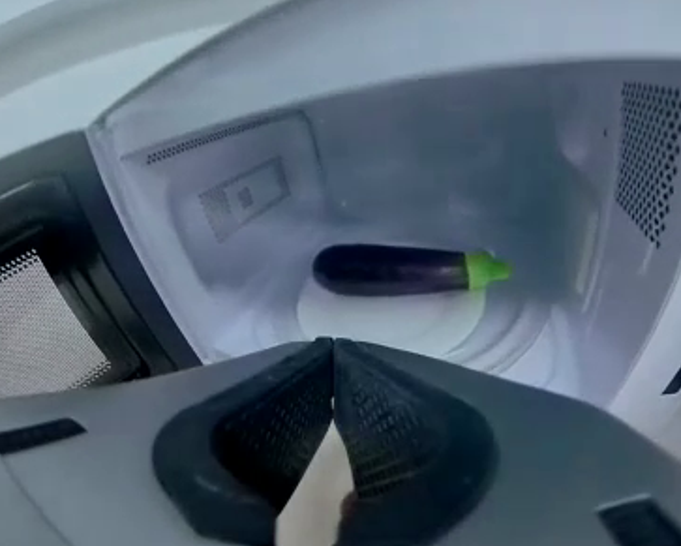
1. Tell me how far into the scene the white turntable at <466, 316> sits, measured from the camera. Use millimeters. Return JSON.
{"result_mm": 228}
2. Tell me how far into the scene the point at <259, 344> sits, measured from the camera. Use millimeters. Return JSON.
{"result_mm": 255}
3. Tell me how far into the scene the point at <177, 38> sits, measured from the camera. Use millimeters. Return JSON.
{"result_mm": 624}
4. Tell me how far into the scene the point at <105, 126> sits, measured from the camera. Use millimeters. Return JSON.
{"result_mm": 134}
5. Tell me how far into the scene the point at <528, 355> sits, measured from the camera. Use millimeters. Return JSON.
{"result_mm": 186}
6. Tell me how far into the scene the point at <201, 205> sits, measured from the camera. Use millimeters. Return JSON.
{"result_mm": 237}
